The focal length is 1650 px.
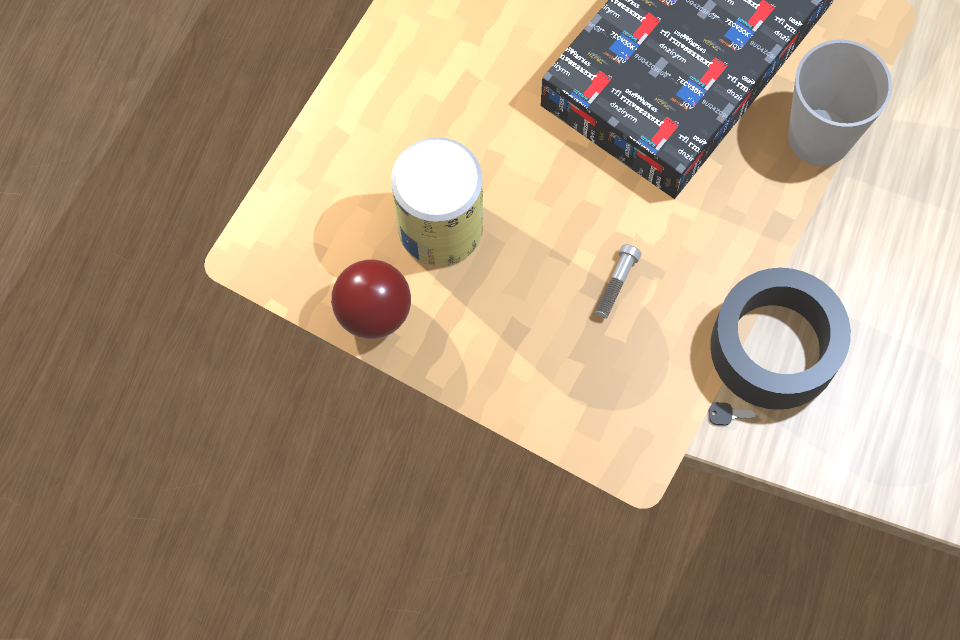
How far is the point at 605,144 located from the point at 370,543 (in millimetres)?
779

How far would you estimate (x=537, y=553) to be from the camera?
6.686ft

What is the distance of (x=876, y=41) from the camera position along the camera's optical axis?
4.882ft

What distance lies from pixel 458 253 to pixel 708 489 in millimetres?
778

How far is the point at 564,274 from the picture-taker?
4.653 feet

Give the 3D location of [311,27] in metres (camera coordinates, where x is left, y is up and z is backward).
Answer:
(0.233, 0.404, -2.275)

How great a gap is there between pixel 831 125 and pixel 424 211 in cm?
34.1

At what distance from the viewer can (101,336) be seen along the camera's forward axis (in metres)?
2.13

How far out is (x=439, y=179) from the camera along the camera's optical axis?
132.8 centimetres

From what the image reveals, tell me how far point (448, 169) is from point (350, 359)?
0.82m

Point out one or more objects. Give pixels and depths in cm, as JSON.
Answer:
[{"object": "bolt", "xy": [618, 279], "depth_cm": 140.1}]

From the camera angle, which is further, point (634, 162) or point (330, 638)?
point (330, 638)

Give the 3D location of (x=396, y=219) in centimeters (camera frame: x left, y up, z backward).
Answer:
(7.1, 8.5, -139.5)

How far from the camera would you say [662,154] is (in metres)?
1.39

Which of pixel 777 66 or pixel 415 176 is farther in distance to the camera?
pixel 777 66

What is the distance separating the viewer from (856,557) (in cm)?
203.3

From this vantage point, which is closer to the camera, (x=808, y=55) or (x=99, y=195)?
(x=808, y=55)

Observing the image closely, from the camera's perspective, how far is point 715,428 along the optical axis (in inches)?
54.09
